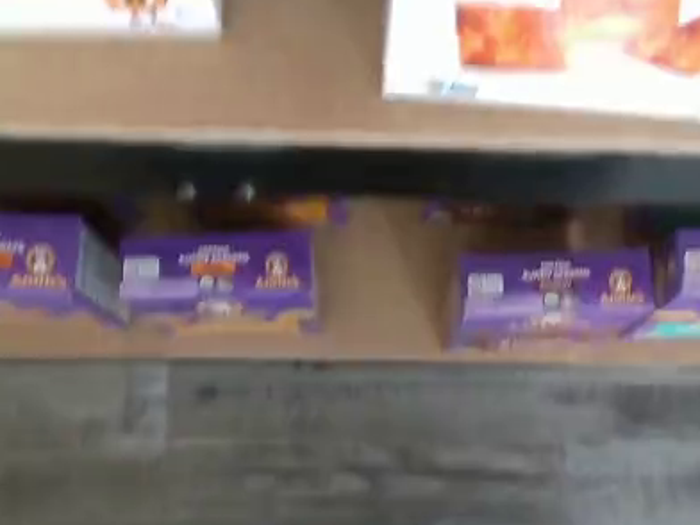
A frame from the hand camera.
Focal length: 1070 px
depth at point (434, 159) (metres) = 0.355
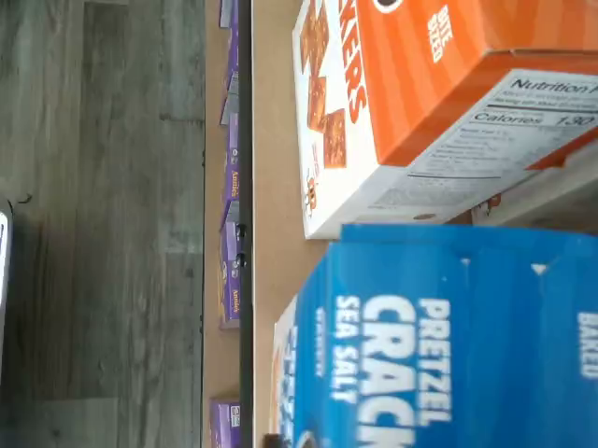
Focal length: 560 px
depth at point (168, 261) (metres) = 1.031
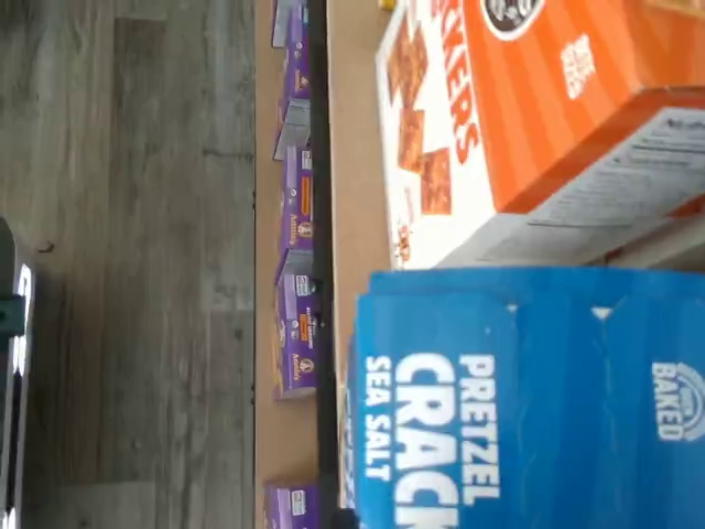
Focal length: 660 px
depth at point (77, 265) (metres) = 1.016
